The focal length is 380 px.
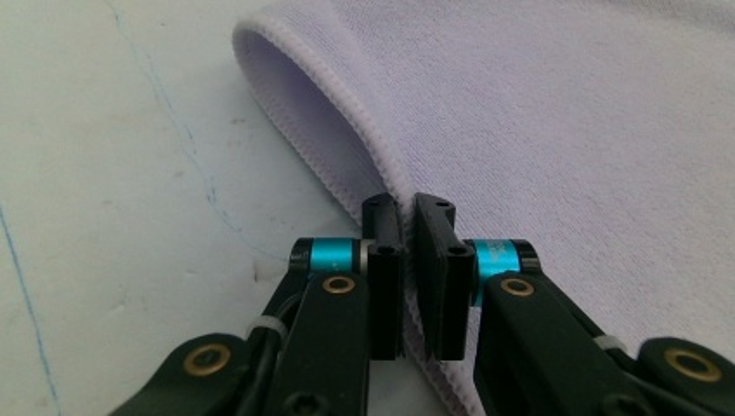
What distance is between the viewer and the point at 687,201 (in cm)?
13.2

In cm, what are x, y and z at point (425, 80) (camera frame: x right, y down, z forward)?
(2.1, -4.6, 13.5)

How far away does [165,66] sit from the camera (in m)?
0.136

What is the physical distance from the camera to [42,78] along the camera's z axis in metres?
0.129

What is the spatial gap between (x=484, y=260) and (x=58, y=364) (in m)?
0.107

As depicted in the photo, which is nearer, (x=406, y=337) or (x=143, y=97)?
(x=406, y=337)

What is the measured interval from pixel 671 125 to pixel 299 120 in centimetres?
14.4

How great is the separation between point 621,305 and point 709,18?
161 millimetres

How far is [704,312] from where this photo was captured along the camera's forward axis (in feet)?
0.376

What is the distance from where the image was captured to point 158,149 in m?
0.121

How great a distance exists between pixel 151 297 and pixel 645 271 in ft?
0.487

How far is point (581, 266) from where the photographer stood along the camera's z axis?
4.11 inches

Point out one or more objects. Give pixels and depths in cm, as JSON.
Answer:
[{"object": "towel", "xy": [555, 130], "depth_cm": 14.0}]

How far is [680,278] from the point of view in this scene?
0.390ft

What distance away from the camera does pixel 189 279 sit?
0.344 ft

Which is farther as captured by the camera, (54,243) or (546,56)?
(546,56)

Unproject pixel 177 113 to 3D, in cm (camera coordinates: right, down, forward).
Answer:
(-6.5, -3.2, 12.8)

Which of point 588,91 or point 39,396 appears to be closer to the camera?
point 39,396
